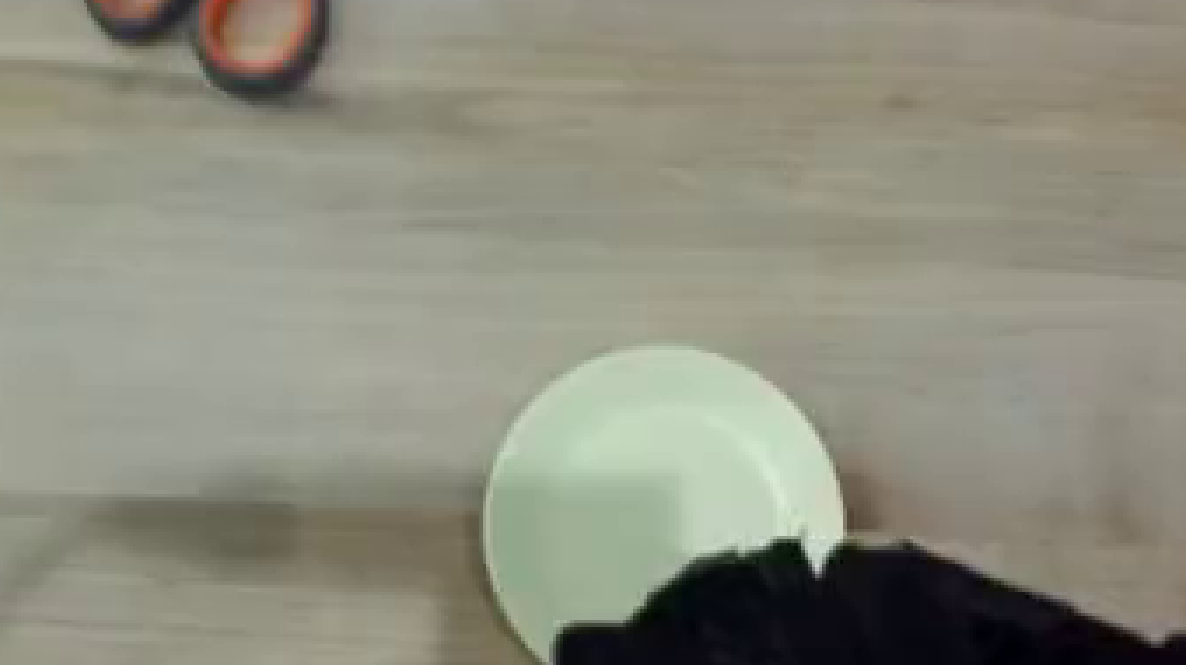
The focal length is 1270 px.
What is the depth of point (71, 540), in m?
0.387
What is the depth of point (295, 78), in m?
0.406
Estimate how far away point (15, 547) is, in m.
0.384
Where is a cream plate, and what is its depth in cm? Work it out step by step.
Location: (666, 495)
Opposite edges: (481, 546), (811, 420)
Size in pixels = √((811 - 481)² + (546 - 420)²) = 353 px
Actual size ≈ 11.4 cm
Depth = focal length · actual size / size in pixels = 1270 · 11.4 / 353 = 41.0 cm
